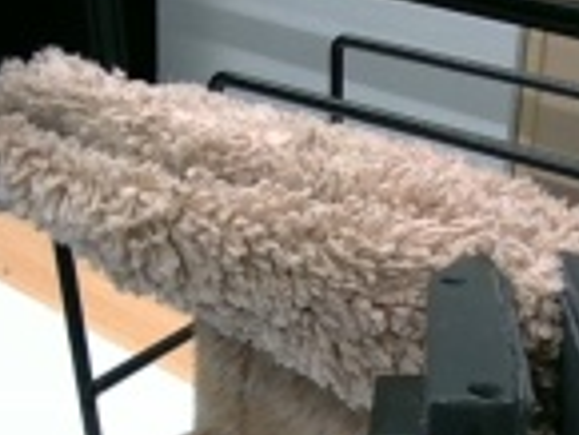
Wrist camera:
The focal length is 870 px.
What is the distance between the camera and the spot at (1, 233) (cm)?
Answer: Roughly 77.2 centimeters.
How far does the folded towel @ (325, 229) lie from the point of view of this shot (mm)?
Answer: The depth is 118 millimeters.
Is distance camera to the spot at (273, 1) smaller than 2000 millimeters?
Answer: yes
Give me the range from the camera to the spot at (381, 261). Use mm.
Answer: Close to 111 millimeters.
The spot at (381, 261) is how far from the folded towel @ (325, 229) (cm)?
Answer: Just about 1.1 centimeters.
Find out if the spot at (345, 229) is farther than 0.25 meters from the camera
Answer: no
